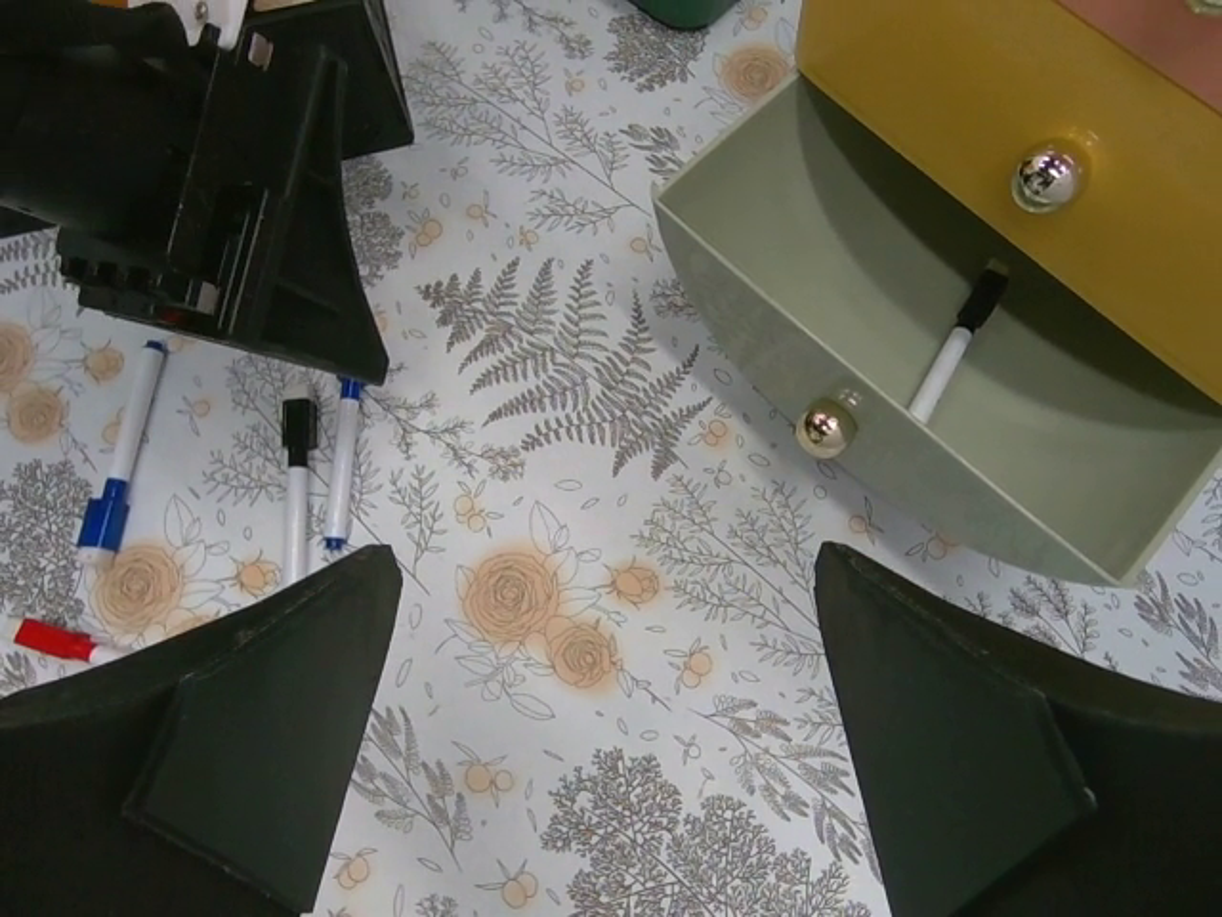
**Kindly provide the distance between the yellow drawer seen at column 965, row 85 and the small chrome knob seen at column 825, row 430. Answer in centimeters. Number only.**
12.6

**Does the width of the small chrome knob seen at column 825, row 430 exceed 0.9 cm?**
Yes.

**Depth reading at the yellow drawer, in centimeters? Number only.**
24.8

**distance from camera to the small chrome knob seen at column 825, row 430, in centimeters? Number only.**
29.1

